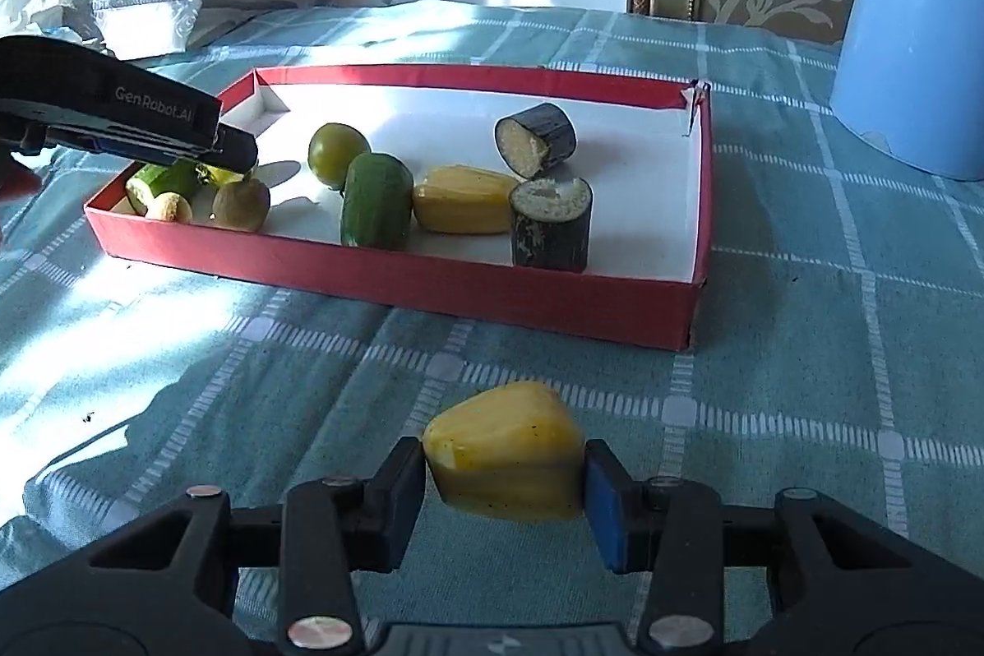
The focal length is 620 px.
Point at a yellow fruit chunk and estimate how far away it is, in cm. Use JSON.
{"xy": [505, 453], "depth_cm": 12.5}
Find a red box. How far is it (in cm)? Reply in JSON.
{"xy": [660, 122], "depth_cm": 35.7}
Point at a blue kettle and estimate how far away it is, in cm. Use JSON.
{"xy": [934, 71], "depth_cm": 31.7}
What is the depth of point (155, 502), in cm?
18.9
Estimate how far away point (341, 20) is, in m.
0.585
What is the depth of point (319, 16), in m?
0.608
